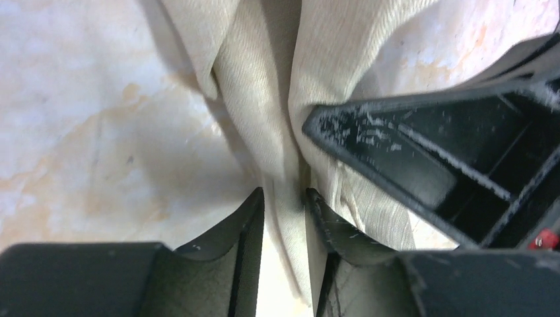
> Is the beige napkin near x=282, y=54 less than 2 in away from the gripper tips or not? Yes or no?
No
